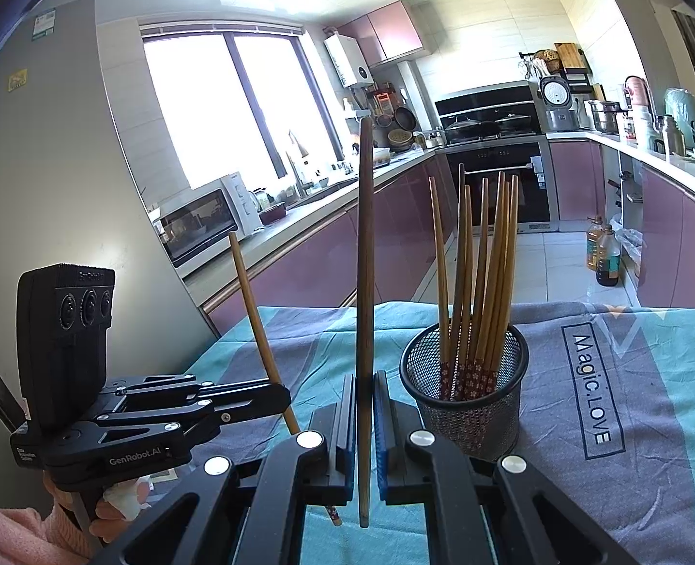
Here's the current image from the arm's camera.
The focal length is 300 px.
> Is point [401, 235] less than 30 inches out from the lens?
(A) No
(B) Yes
(A)
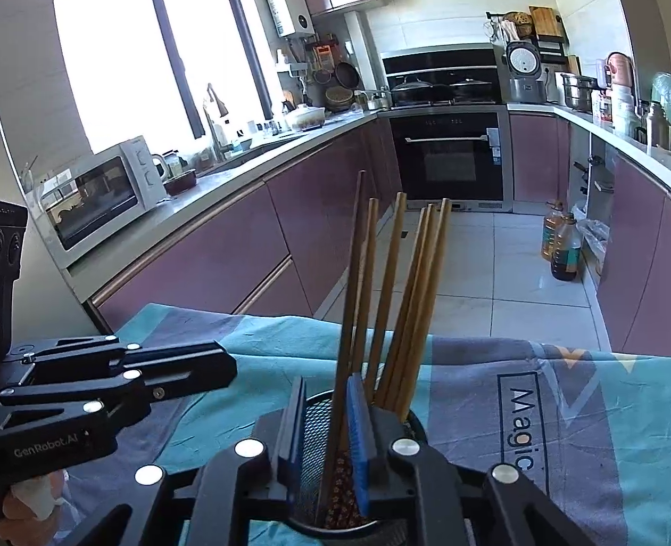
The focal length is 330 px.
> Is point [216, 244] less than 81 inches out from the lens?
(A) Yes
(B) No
(A)
